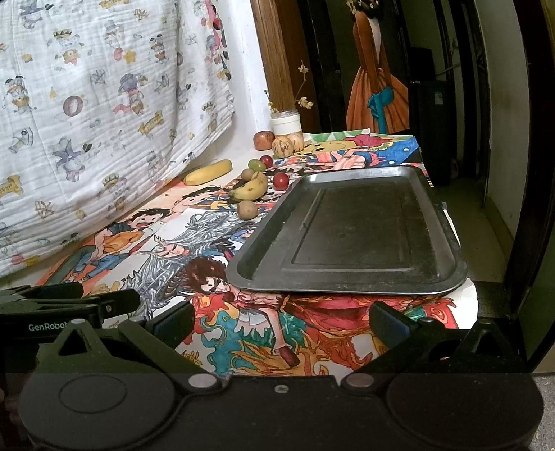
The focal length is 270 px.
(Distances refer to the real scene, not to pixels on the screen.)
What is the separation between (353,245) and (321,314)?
92 mm

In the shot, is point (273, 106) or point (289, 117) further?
point (273, 106)

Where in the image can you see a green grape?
(256, 165)

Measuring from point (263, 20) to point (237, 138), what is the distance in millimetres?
392

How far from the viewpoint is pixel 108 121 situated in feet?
1.199

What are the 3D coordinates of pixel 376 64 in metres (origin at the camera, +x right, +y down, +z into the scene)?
(0.459, -0.762, 1.038)

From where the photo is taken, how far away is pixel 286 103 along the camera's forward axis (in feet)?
2.480

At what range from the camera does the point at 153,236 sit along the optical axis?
361 millimetres

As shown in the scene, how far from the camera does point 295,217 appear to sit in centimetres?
33.6

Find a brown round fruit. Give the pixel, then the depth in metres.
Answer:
(247, 209), 0.347 metres

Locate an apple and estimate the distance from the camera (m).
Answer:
[263, 140], 0.760 m

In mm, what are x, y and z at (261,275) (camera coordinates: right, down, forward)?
(-15, 45, 239)

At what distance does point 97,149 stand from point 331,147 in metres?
0.535

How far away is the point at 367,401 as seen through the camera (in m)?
0.045

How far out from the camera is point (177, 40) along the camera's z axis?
0.474 meters

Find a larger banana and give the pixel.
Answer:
(209, 172)

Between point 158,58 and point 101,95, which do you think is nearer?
point 101,95

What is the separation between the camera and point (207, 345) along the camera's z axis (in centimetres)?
17.2

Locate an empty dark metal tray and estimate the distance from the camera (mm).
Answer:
[354, 275], 213 mm

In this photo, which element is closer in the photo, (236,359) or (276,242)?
(236,359)

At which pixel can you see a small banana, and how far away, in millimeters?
[251,187], 401 millimeters

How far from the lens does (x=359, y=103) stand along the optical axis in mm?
1031

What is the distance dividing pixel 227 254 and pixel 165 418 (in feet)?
0.765
